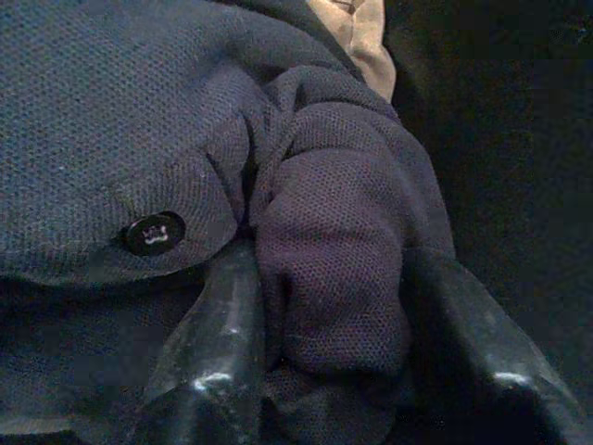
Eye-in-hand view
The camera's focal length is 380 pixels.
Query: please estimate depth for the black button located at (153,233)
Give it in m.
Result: It's about 0.072m away.
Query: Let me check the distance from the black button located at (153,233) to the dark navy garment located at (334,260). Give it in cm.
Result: Approximately 3.5cm.
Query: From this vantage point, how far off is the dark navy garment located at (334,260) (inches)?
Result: Roughly 2.9in.
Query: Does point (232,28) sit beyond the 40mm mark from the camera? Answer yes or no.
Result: Yes
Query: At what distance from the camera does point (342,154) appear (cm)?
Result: Around 8.5cm.
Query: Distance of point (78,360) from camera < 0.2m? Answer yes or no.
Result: Yes
